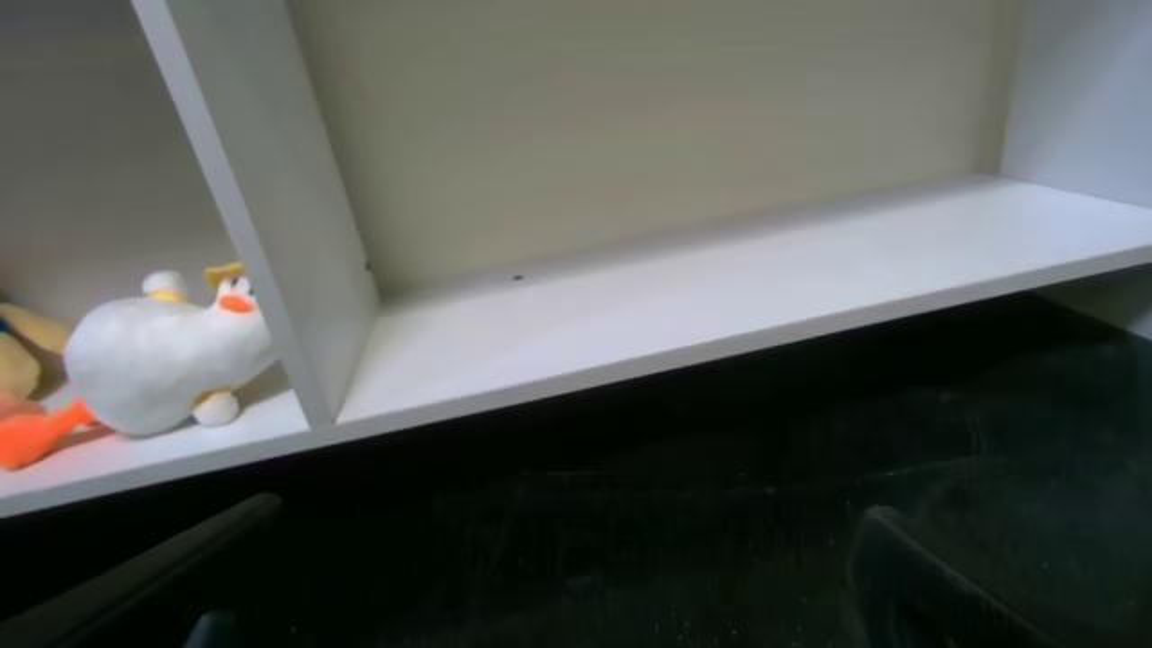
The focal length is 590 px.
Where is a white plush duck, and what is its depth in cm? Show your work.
Location: (164, 362)
Edge pixels: (113, 302), (142, 435)
Apparent size = sqrt((142 - 113)**2 + (435 - 302)**2) = 136 px
Real size ~ 7.5 cm
Distance = focal length * real size / apparent size = 590 * 7.5 / 136 = 32.5 cm
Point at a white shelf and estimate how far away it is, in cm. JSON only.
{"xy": [720, 306], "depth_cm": 35.2}
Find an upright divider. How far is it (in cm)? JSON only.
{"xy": [272, 200], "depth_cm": 29.0}
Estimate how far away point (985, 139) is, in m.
0.493
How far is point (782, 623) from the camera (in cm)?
26.0
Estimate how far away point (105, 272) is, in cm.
43.2
